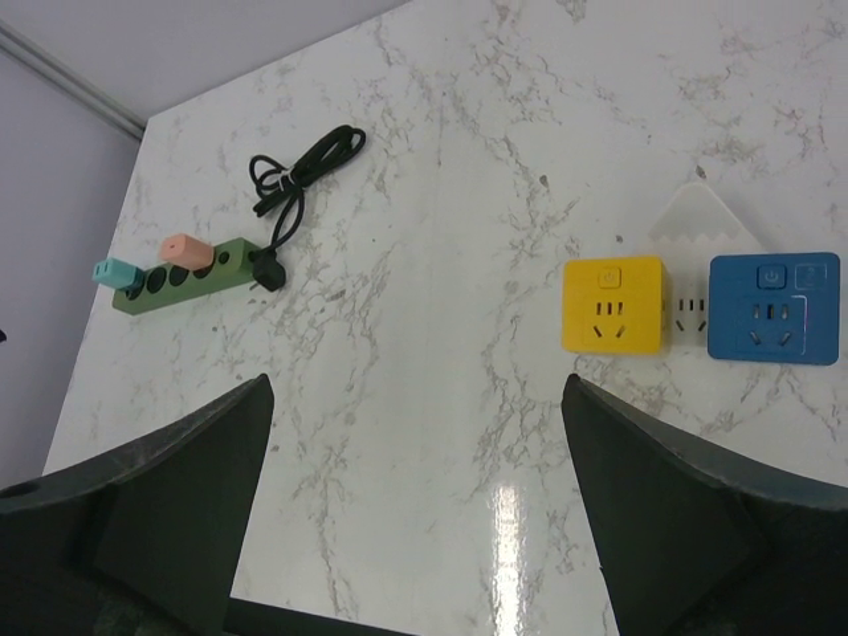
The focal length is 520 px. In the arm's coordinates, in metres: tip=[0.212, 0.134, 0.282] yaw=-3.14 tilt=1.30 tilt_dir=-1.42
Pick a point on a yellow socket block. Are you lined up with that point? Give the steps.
Yellow socket block: at (614, 297)
Where the gripper would land if it went straight down: (602, 476)
Gap right in the picture ≈ 0.038 m
Gap up in the picture ≈ 0.094 m
Picture right, in the arm's axes = (cos(yaw), sin(yaw)) = (cos(-3.14), sin(-3.14)) = (-1.000, -0.002)
Picture up, in the arm's axes = (-sin(yaw), cos(yaw)) = (0.002, -1.000)
Move = gap right × picture right + gap up × picture up = 0.038 × (-1.000, -0.002) + 0.094 × (0.002, -1.000) = (-0.038, -0.094) m
Target = tip + move = (0.212, 0.134) + (-0.038, -0.094) = (0.174, 0.040) m
Distance to move = √((-0.038)² + (-0.094)²) = 0.101 m
Lined up (within 0.02 m)? 0.101 ≥ 0.02, so no
